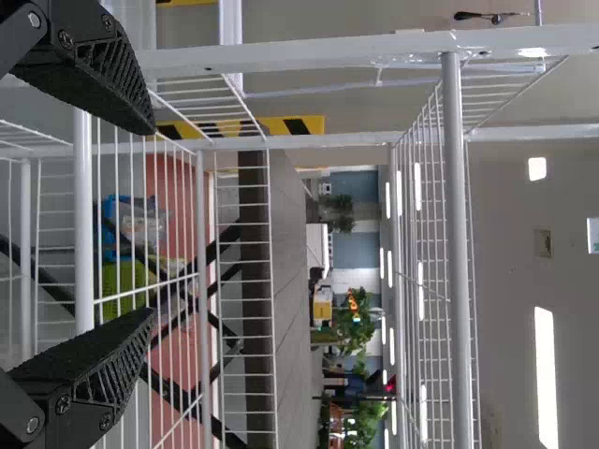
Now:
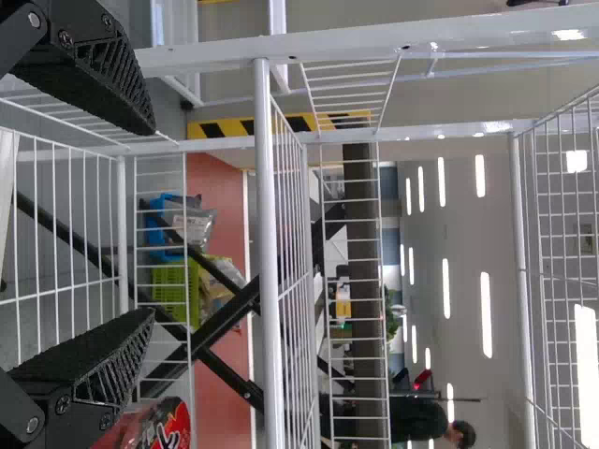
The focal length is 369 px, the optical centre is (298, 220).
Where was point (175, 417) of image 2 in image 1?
hidden
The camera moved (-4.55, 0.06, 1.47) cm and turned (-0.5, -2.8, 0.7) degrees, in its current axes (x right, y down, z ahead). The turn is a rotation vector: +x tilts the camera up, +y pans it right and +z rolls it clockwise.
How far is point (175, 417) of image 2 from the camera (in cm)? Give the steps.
In image 1: hidden, so can't triangulate
Estimated depth ≈ 44.5 cm
